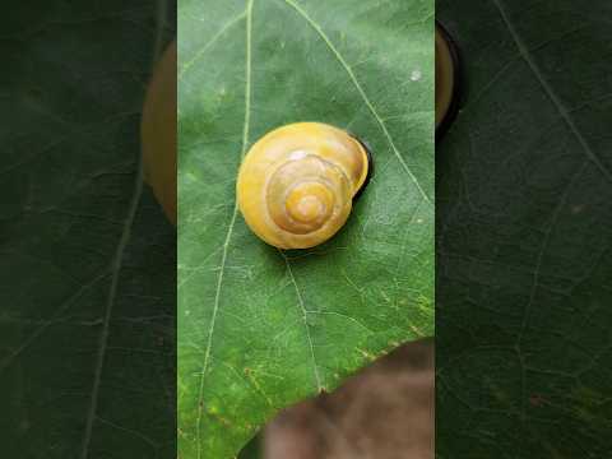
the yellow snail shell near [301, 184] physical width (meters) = 0.021
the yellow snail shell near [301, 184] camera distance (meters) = 0.141
